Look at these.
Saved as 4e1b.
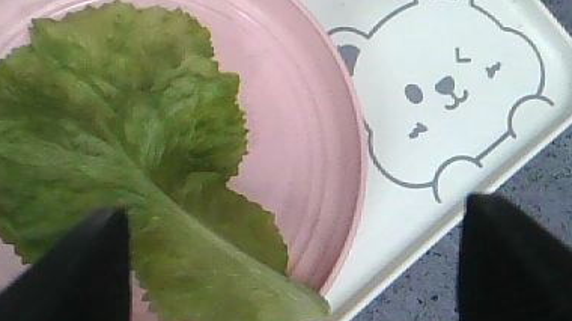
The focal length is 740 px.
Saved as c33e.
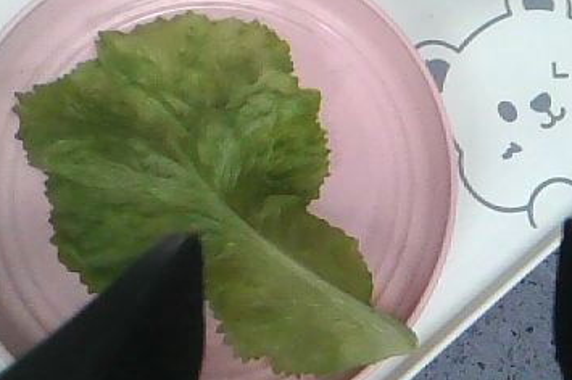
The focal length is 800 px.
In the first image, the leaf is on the left.
